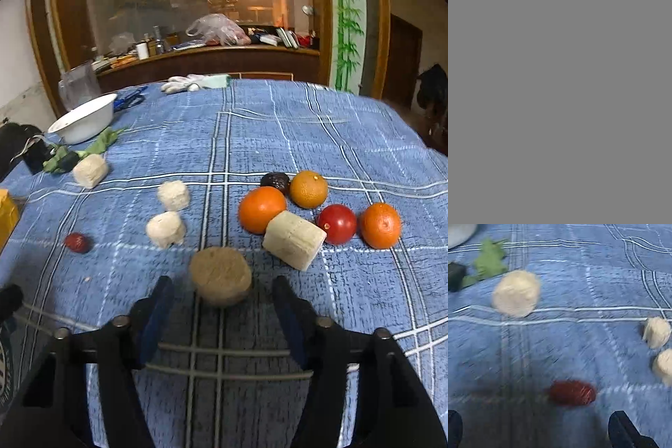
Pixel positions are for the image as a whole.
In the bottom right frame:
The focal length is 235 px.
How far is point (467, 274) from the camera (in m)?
0.213
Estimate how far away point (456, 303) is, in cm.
19.4
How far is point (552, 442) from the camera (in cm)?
12.5
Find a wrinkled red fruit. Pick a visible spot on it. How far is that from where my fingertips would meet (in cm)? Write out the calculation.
Where the fingertips would meet: pixel (535, 412), depth ≈ 13.1 cm
Wrinkled red fruit: pixel (572, 393), depth ≈ 13.1 cm
Ahead = object depth - fingertip depth = 13.1 - 13.1 = 0.0 cm
Right of the fingertips ≈ 2.1 cm
Down from the fingertips ≈ -1.1 cm
Distance = sqrt(ahead^2 + right^2 + down^2) = sqrt(0.0^2 + 2.1^2 + (-1.1)^2) = 2.4 cm
